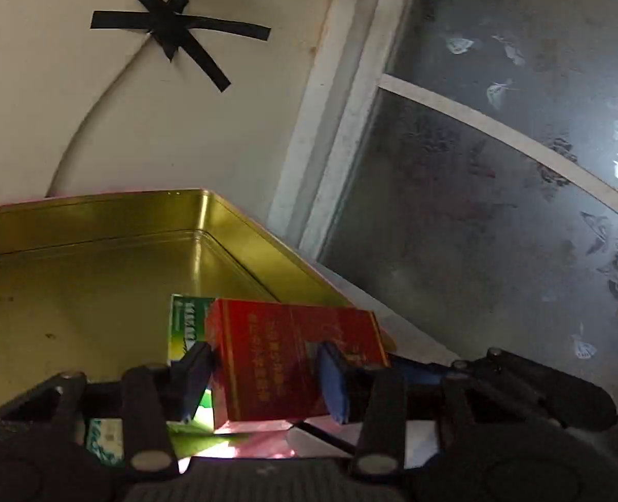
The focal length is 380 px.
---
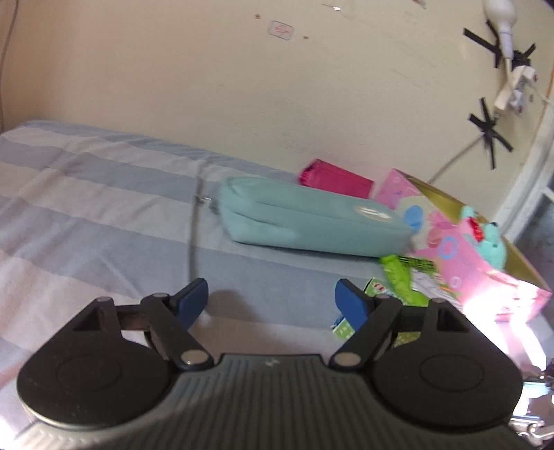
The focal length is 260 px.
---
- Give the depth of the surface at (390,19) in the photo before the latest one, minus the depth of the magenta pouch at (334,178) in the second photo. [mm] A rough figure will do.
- 125 mm.
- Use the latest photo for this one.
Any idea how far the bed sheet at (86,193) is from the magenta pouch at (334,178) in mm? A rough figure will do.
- 305 mm.
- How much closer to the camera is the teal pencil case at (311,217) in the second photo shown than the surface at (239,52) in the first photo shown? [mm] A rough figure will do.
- 201 mm.
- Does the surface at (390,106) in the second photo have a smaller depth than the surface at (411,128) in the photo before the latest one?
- Yes.
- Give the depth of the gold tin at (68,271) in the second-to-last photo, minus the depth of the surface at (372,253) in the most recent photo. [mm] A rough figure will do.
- 71 mm.
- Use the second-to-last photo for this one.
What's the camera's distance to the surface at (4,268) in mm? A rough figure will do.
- 288 mm.
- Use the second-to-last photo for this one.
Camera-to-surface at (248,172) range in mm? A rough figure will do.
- 547 mm.
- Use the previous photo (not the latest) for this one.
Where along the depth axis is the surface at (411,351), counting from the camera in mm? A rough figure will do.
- 380 mm.
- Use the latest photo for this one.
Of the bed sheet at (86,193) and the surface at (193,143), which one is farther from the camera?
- The surface at (193,143).
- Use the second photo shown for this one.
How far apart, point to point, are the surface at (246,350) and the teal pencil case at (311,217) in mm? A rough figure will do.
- 123 mm.
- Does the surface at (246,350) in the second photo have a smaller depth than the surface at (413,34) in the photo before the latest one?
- Yes.
